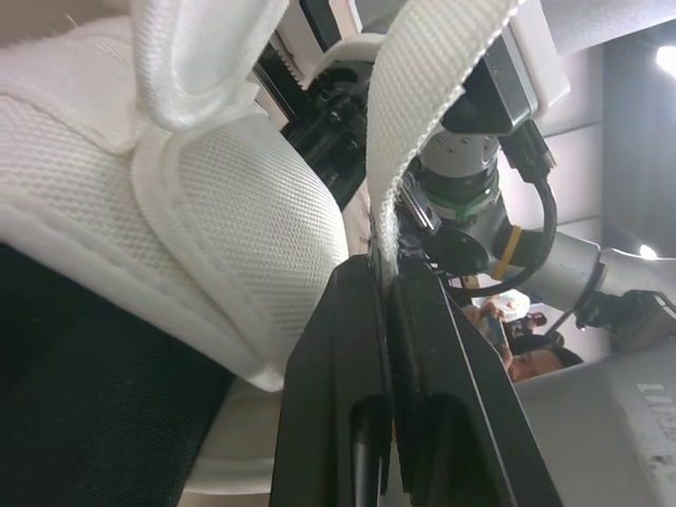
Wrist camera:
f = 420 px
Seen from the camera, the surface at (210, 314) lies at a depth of 7.8 cm.
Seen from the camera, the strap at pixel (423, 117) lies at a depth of 6.9 cm.
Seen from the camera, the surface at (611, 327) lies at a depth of 34.4 cm.
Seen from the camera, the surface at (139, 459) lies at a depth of 7.6 cm.
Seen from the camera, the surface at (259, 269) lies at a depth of 8.6 cm.
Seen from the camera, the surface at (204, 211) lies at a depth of 7.8 cm.
